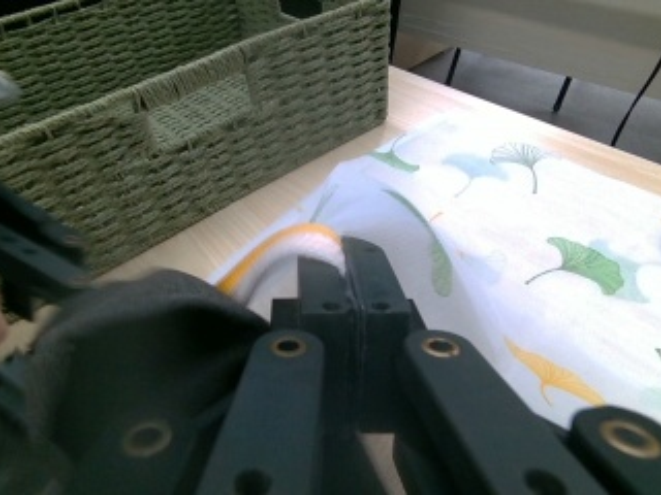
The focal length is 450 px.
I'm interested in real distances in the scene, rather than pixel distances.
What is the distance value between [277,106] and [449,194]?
15.3cm

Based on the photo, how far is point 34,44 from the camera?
424mm

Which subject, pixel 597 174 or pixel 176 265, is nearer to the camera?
pixel 176 265

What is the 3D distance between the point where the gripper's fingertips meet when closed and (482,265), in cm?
22.3

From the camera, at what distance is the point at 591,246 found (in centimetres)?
32.0

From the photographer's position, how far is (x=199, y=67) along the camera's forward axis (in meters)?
0.294

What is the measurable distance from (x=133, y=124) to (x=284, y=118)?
0.405ft

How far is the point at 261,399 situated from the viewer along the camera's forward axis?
0.060 m

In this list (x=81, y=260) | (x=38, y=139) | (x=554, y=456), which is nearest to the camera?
(x=554, y=456)

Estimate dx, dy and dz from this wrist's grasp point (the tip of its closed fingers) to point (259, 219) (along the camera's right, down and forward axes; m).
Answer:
(-0.057, -0.031, 0.242)

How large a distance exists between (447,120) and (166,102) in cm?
27.0

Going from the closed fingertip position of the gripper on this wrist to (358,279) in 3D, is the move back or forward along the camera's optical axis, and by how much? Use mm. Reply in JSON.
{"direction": "back", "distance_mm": 20}

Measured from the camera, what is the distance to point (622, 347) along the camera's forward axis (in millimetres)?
264

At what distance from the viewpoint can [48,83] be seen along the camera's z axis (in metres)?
0.449

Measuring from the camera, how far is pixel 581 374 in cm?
25.2

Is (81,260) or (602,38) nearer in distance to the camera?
(81,260)

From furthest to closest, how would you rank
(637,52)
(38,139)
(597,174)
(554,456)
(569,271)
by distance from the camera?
(637,52), (597,174), (569,271), (38,139), (554,456)

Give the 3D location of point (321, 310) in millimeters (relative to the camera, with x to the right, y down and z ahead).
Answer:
(-2, 12, 82)

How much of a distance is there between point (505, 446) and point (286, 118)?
342 millimetres

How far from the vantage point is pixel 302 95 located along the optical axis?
14.32 inches

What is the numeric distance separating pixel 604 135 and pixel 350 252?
1.609 m

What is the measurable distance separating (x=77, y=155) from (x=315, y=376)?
0.268 m

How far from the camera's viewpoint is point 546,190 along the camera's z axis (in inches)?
14.26

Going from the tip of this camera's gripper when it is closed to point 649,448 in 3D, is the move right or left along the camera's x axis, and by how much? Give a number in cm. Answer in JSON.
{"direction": "right", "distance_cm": 3.7}

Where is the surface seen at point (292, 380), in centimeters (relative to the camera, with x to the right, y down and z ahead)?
(-0.6, 1.9, 6.4)

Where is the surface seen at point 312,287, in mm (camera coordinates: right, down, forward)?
(-4, 8, 91)

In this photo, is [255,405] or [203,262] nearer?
[255,405]
